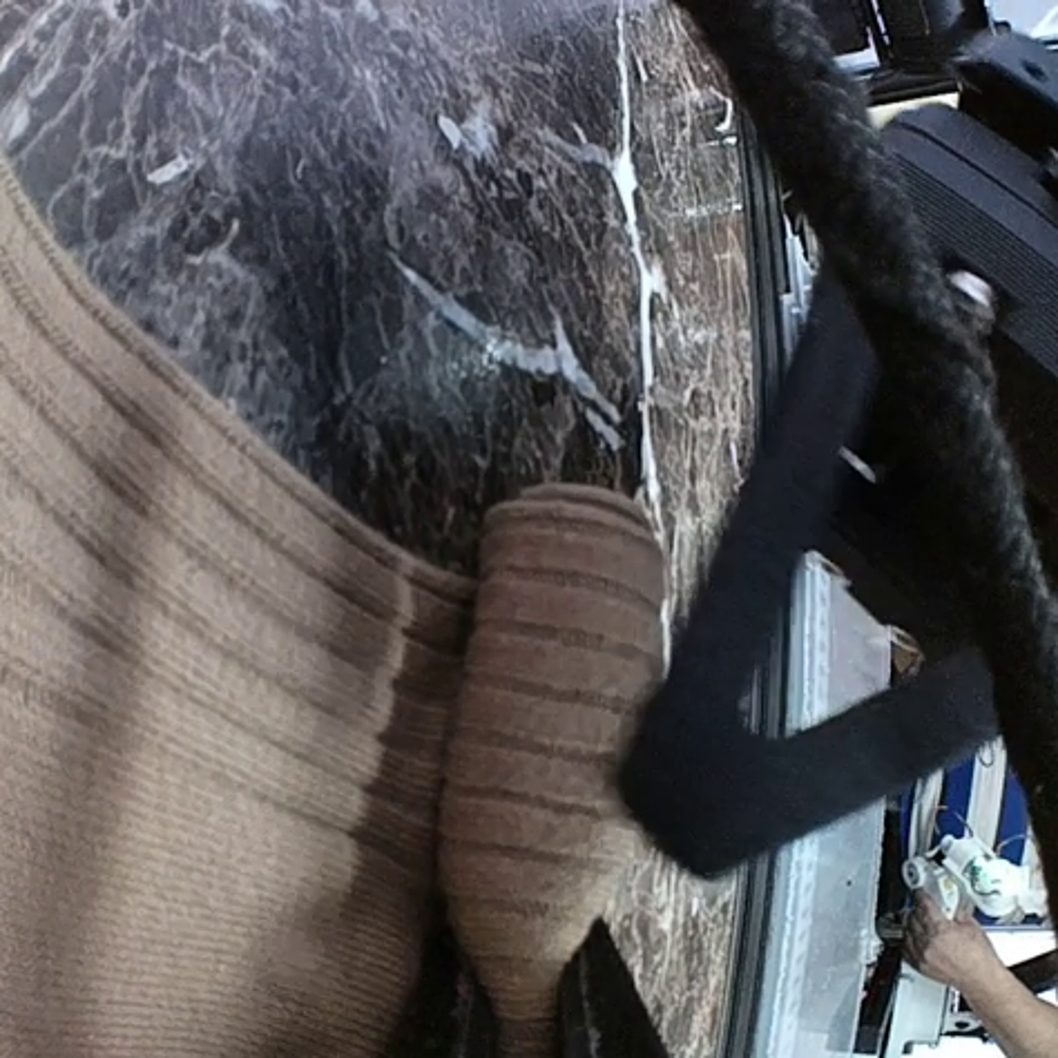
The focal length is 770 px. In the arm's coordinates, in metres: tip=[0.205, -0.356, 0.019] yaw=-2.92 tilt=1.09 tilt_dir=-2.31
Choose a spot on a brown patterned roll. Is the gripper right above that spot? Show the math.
Brown patterned roll: pixel (539, 842)
Spot straight below the gripper: (477, 933)
Gap right in the image ≈ -0.013 m (measured in the arm's xy plane; from this camera angle, the point appears right of the landing spot)
Gap up in the image ≈ 0.019 m
Image right, in the arm's axes = (cos(yaw), sin(yaw)) = (cos(-2.92), sin(-2.92)) = (-0.976, -0.220)
Image up, in the arm's axes = (-sin(yaw), cos(yaw)) = (0.220, -0.976)
Move = gap right · image right + gap up · image up = -0.013 · (-0.976, -0.220) + 0.019 · (0.220, -0.976) = (0.017, -0.016) m
Target = tip + move = (0.205, -0.356) + (0.017, -0.016) = (0.222, -0.372) m
Distance to move = √(0.017² + (-0.016)²) = 0.023 m
Lined up (within 0.02 m)? 0.023 ≥ 0.02, so no
